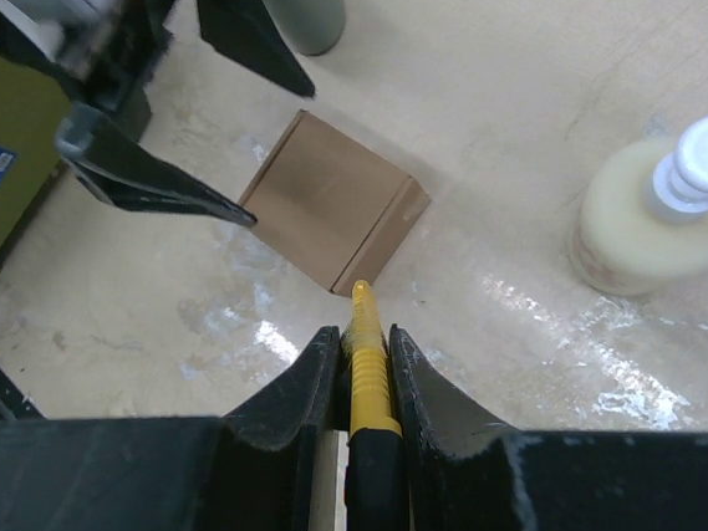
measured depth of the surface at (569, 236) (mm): 350
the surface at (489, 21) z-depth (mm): 410
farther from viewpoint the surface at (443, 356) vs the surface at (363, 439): surface at (443, 356)
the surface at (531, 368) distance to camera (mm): 359
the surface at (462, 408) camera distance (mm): 83
